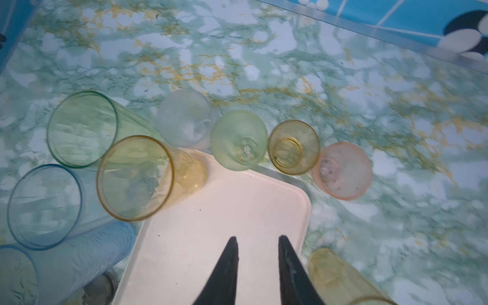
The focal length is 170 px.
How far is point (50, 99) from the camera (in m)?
0.35
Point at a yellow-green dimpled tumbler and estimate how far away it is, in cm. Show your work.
Location: (239, 132)
Endpoints: (210, 140), (267, 140)
Span in pixels = 267 - 210 = 57 px
Real span ≈ 7.5 cm
Depth = focal length · real span / span in pixels = 170 · 7.5 / 57 = 22.4 cm
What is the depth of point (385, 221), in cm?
29.7
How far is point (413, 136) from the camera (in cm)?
31.7
